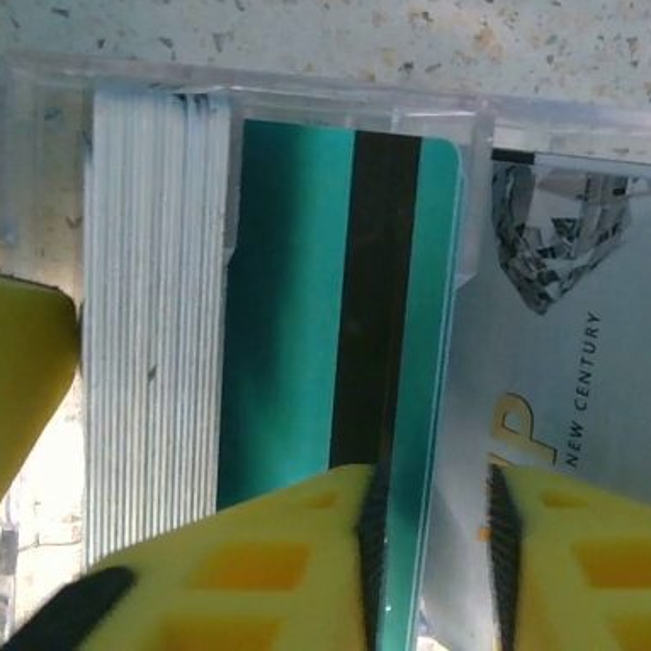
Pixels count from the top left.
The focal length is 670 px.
Is the gap between the gripper fingertips and the box at (308, 90) at most 5.4 inches, measured in a straight line?

Yes.

Name the horizontal side of the teal card at (308, 328), as seen in the picture, where the gripper is.

Right.

vertically in the picture, does the teal card at (308, 328) go down or up to reach the box at (308, 90)?

Up.

The teal card at (308, 328) is where the box at (308, 90) needs to go. Does it have to move closer to the camera or farther from the camera?

Closer.

